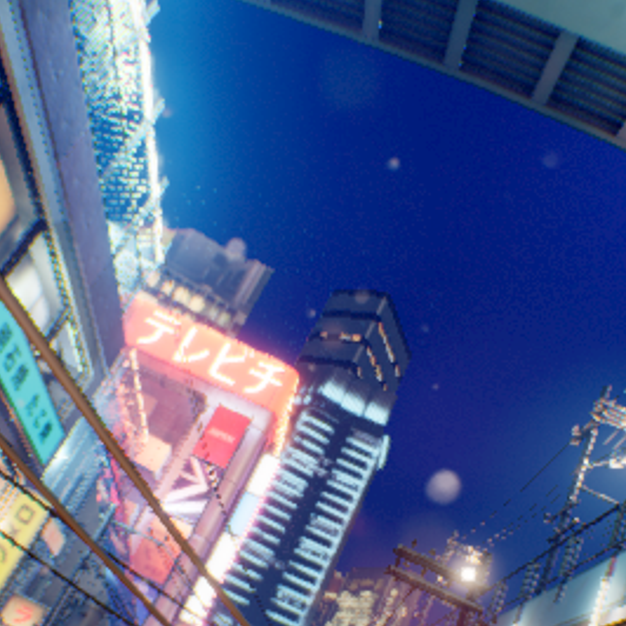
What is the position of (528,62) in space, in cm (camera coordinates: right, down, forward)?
(611, -662, 2343)

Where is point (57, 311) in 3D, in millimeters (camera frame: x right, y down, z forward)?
(-5391, 192, 16405)

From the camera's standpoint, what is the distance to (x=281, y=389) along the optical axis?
5651 cm

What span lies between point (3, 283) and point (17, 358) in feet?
42.6

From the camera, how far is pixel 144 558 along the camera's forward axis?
47116 millimetres

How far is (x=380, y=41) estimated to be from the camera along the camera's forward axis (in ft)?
81.3

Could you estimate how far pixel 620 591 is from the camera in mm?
14055

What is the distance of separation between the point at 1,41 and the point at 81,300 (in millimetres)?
6017

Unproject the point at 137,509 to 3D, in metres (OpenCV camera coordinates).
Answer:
(-11.55, 13.25, 48.01)

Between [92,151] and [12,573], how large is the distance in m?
8.74

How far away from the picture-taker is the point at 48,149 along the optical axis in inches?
504

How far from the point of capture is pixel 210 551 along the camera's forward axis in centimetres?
4970

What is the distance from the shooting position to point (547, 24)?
20478 millimetres

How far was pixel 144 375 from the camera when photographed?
53922 millimetres

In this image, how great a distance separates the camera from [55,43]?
12002 millimetres

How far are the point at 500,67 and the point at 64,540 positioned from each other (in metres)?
20.6
